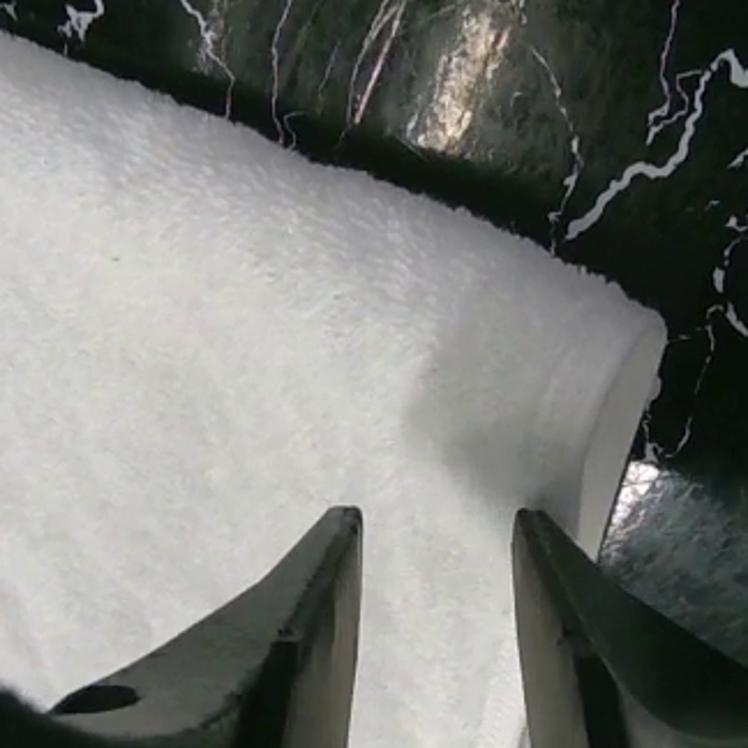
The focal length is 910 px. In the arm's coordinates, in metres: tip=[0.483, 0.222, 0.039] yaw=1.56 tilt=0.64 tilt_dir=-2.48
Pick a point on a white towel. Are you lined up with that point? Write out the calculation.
White towel: pixel (54, 347)
Where the gripper would land if it went straight down: (474, 484)
Gap right in the picture: about -0.106 m
Gap up in the picture: about 0.011 m
Picture right, in the arm's axes = (cos(yaw), sin(yaw)) = (cos(1.56), sin(1.56)) = (0.011, 1.000)
Picture up, in the arm's axes = (-sin(yaw), cos(yaw)) = (-1.000, 0.011)
Move = gap right * picture right + gap up * picture up = -0.106 * (0.011, 1.000) + 0.011 * (-1.000, 0.011) = (-0.012, -0.106) m
Target = tip + move = (0.483, 0.222) + (-0.012, -0.106) = (0.471, 0.116) m
Length of the move = sqrt((-0.012)^2 + (-0.106)^2) = 0.107 m
Lined up (within 0.02 m)? 0.107 >= 0.02, so no
